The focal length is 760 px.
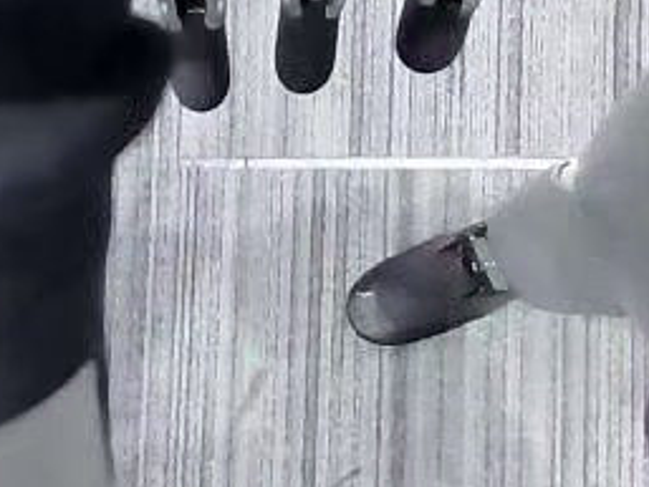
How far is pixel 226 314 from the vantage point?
2.069ft

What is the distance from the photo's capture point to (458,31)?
182mm

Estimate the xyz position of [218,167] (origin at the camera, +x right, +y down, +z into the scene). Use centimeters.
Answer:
(-8.8, -6.2, 62.4)

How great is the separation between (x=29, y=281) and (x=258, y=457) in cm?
60.3

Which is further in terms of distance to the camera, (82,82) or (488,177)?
(488,177)

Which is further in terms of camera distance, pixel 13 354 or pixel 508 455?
pixel 508 455

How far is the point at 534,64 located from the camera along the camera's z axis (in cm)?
58.2

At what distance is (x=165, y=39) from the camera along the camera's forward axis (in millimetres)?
62

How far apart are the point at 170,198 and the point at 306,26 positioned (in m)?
0.47

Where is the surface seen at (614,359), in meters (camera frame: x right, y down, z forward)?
(0.212, 0.084, 0.588)

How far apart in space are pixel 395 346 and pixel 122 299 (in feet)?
0.76

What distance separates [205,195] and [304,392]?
0.585ft

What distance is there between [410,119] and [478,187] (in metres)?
0.07

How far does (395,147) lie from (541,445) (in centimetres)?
24.8

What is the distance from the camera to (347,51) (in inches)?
23.67

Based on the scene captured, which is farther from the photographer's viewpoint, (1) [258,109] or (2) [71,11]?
(1) [258,109]

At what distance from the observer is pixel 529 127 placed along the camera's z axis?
1.919ft

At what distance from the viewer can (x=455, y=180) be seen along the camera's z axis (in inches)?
23.48

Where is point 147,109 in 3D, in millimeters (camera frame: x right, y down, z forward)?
(-14, -11, 61)

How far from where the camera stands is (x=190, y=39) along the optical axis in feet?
0.55

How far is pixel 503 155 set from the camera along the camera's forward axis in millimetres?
589
